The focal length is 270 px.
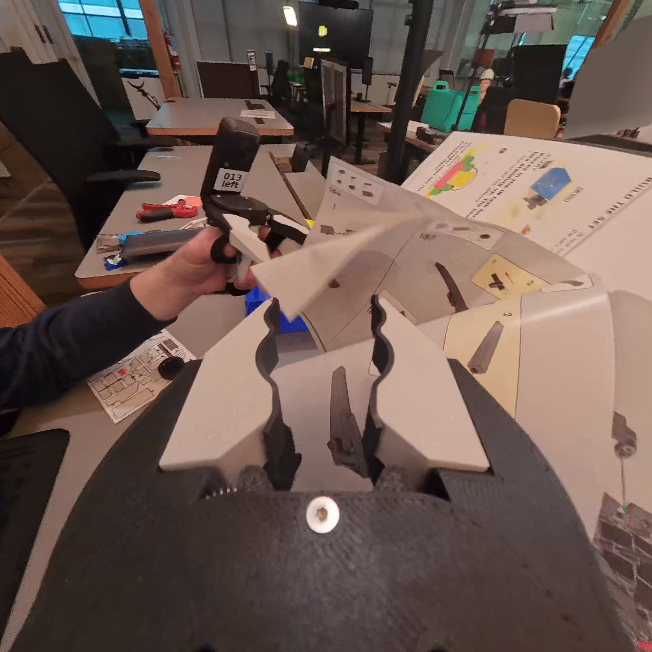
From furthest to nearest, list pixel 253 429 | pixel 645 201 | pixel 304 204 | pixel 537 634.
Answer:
pixel 304 204 > pixel 645 201 > pixel 253 429 > pixel 537 634

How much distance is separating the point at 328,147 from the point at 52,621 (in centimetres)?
185.2

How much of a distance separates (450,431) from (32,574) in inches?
19.03

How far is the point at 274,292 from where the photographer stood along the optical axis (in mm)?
206

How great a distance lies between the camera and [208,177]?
1.084ft

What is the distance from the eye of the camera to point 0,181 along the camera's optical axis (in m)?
2.57

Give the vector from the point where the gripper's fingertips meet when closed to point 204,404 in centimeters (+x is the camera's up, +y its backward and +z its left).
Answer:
(-3.6, 7.8, 3.4)

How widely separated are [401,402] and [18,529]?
19.09 inches

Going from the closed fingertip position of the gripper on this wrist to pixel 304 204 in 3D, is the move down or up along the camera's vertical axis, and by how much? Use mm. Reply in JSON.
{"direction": "up", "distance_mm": 416}

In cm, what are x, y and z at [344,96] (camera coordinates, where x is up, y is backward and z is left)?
(106.7, -127.4, -8.5)

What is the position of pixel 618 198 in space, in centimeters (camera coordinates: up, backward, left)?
(9.0, -19.4, -20.8)

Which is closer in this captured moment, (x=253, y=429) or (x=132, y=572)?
(x=132, y=572)

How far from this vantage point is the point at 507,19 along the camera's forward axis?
144.3 cm

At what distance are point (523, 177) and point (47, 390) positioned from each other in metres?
0.65

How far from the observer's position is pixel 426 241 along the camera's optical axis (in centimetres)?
23.1

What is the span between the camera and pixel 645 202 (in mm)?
184

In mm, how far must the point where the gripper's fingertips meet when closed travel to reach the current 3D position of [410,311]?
123

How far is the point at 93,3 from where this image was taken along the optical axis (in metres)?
4.53

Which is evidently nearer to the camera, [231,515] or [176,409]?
[231,515]

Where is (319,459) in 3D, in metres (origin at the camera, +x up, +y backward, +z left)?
(-0.096, -0.197, 0.005)

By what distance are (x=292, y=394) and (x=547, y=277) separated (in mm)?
199

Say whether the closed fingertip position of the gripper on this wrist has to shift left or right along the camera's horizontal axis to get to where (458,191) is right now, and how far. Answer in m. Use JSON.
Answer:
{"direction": "right", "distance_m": 0.142}

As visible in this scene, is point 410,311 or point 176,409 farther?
point 410,311

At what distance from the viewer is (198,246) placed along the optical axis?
1.078 ft

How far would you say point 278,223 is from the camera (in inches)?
13.49

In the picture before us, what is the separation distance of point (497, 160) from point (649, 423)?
0.26 m

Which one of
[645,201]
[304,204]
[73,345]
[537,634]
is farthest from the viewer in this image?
[304,204]
